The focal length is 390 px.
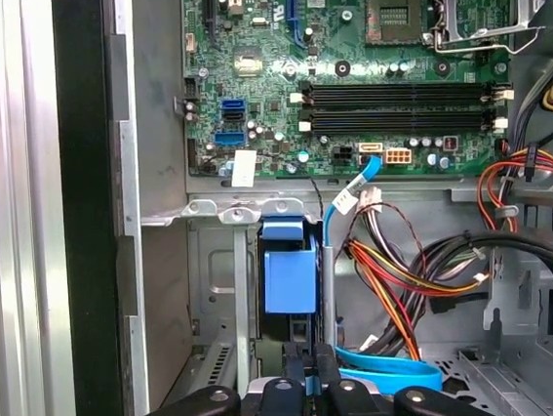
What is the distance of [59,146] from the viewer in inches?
5.67

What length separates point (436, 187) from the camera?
303 mm

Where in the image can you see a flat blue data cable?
(382, 374)

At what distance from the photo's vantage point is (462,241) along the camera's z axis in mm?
259

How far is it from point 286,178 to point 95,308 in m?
0.181

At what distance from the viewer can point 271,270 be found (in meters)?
0.161

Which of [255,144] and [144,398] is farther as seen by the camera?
[255,144]

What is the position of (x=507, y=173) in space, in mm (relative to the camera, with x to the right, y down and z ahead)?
(170, -26, 278)

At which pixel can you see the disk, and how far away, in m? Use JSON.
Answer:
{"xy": [290, 272], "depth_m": 0.160}

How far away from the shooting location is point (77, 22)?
141 millimetres

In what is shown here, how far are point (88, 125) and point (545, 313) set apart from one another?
1.132 ft

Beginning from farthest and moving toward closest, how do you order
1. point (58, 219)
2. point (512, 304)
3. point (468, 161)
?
point (468, 161) > point (512, 304) > point (58, 219)

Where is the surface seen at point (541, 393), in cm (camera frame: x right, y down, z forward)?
(17.9, 12.5, 25.3)

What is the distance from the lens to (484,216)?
0.281 m

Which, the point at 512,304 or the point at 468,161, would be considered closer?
the point at 512,304

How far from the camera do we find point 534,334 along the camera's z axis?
0.258 m

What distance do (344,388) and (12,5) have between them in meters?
0.174

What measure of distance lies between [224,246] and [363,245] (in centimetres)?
11.5

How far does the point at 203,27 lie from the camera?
0.957ft
